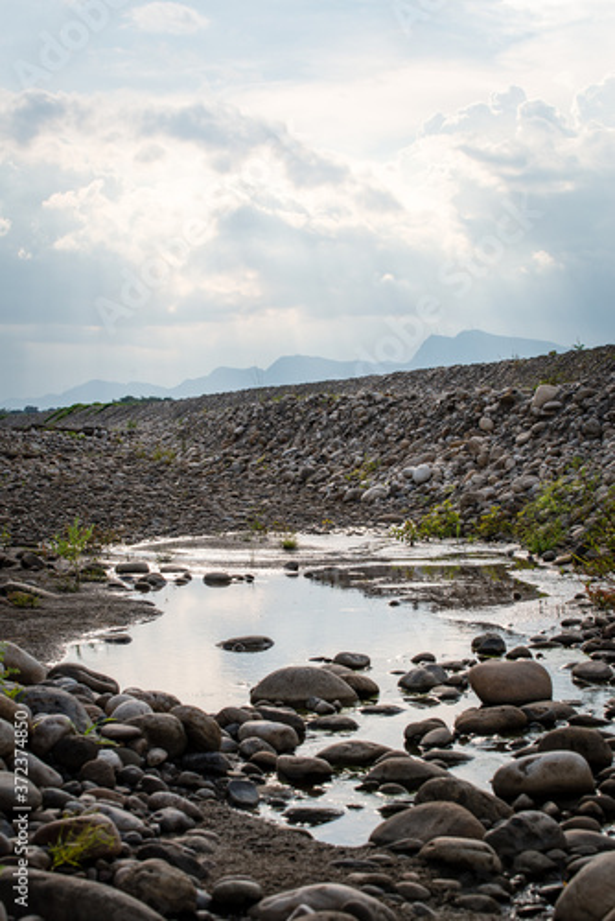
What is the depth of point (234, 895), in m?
3.312
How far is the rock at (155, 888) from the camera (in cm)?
326.4
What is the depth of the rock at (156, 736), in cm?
488.3
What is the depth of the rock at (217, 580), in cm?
1063.3
